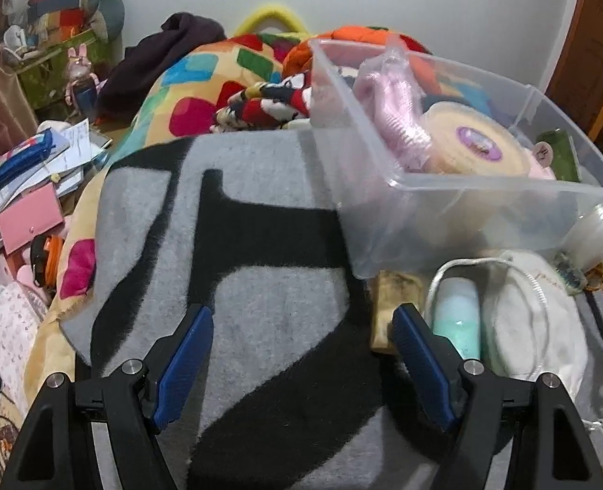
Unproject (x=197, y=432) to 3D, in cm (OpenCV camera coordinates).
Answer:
(-4.3, 7.7, 9.7)

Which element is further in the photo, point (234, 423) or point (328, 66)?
point (328, 66)

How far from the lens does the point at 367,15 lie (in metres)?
1.272

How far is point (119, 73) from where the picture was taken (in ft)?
1.927

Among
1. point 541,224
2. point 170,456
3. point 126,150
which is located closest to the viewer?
point 170,456

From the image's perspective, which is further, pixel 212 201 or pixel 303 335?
pixel 212 201

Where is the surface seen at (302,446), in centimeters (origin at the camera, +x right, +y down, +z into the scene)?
(0.0, 8.1, 9.7)

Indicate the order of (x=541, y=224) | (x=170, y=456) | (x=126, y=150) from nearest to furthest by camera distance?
1. (x=170, y=456)
2. (x=541, y=224)
3. (x=126, y=150)

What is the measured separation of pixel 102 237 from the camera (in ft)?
0.486

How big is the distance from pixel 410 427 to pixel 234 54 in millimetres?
811

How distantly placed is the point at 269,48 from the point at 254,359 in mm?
883

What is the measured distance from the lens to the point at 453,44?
138.7 cm

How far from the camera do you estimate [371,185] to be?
0.109 m

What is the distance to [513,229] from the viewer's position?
12.9cm

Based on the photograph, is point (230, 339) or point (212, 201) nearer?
point (230, 339)

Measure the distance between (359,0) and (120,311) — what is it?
1.803m

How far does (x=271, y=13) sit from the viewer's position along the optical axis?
3.990 ft

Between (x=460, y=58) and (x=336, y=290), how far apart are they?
212.7 centimetres

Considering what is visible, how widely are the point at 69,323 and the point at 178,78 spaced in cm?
58.8

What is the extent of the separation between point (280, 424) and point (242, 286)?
0.220 feet

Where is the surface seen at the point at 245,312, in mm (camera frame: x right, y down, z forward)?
(-26, 31, 130)

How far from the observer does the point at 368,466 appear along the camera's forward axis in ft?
0.307

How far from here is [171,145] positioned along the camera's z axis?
19.6cm
